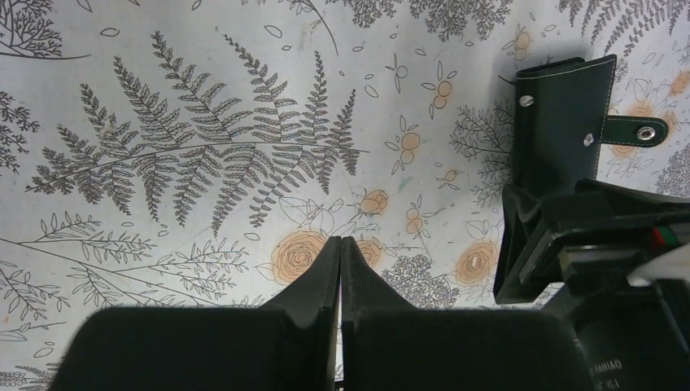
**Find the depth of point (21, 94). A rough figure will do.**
Approximately 140 mm.

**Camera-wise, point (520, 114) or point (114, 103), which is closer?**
Point (114, 103).

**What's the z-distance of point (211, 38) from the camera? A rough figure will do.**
Approximately 156 mm.

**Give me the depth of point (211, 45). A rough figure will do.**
Approximately 157 mm.

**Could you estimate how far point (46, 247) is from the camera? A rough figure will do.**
Approximately 164 mm.

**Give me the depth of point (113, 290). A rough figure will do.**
Approximately 184 mm.

